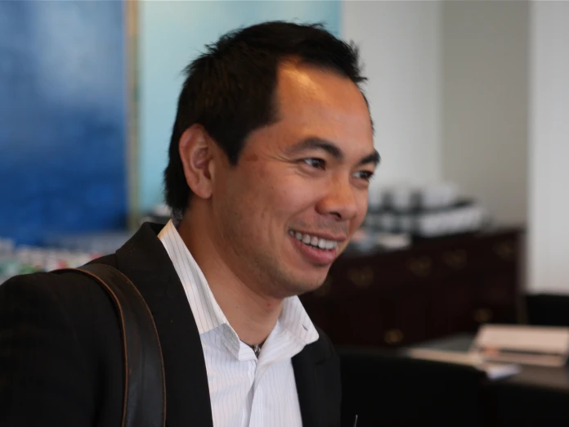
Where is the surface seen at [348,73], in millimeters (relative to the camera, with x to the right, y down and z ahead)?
(106, -231, 1341)

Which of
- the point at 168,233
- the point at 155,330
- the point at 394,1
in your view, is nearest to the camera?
the point at 155,330

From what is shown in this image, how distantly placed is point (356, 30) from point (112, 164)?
1944mm

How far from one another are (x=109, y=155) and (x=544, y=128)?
3.10 meters

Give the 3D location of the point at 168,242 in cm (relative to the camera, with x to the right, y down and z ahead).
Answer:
(-19, 5, 131)

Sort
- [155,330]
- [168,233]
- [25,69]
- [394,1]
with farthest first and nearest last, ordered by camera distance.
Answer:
1. [394,1]
2. [25,69]
3. [168,233]
4. [155,330]

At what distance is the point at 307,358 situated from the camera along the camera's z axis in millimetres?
1472

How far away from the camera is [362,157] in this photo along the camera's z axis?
1272mm

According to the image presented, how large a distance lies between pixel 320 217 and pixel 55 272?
1.28 feet

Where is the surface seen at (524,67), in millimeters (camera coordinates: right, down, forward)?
(1603, -975, 5423)

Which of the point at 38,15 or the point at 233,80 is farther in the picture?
the point at 38,15

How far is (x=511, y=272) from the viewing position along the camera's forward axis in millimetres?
5269

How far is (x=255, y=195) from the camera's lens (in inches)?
48.8

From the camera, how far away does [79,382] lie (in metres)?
1.02

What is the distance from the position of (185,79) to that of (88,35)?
7.92 ft

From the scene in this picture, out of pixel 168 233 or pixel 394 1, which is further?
pixel 394 1

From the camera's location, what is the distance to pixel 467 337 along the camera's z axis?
3.14 metres

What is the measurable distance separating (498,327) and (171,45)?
2.08 m

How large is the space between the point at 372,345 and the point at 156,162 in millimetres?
1483

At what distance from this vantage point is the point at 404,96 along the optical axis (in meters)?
5.48

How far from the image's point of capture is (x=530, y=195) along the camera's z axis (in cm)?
547

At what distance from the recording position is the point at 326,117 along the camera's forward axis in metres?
1.24

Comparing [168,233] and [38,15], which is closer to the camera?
[168,233]
